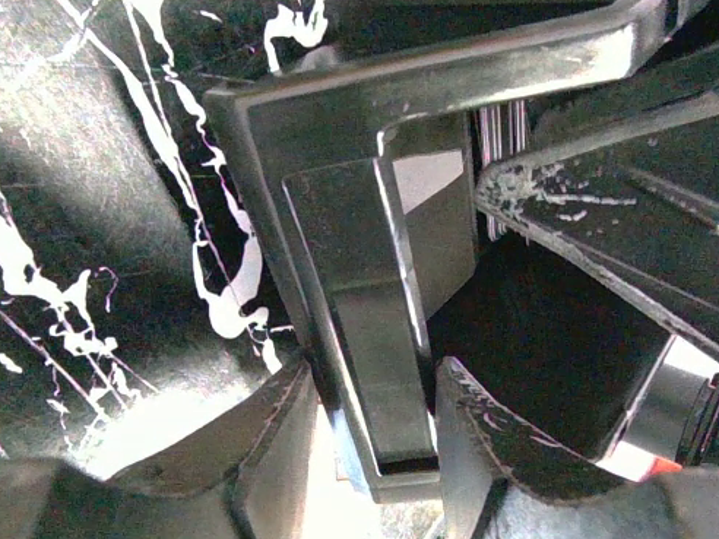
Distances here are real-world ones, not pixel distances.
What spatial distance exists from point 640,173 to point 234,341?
0.342 feet

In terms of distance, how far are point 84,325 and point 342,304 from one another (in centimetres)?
5.2

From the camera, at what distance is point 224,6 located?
12.1 centimetres

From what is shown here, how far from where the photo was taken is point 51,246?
108 millimetres

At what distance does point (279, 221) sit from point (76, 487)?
0.239 feet

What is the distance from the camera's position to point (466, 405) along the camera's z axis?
10.3 centimetres

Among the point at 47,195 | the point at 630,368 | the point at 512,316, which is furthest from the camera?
the point at 512,316

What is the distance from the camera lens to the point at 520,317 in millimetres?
188

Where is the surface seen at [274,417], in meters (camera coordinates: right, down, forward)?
(-0.015, 0.025, 0.097)

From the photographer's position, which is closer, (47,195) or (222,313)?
(47,195)

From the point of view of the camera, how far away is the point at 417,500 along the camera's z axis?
15.2 cm

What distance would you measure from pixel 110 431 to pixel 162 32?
8.5 cm

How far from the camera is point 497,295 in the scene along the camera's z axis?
19.9 cm

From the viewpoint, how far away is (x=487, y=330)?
0.609 feet

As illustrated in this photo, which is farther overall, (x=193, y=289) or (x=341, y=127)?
(x=193, y=289)

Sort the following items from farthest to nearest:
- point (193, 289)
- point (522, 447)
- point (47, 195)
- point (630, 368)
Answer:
point (630, 368) → point (193, 289) → point (47, 195) → point (522, 447)

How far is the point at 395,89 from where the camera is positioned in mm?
90

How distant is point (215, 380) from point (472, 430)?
7.7cm

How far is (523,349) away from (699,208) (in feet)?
0.239

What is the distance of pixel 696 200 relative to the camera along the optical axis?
11.9 cm

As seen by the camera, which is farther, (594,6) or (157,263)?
(157,263)

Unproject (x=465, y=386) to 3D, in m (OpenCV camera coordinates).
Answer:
(0.022, 0.024, 0.116)

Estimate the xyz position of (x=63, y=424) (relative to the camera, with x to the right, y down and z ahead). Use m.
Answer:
(-0.061, 0.032, 0.118)
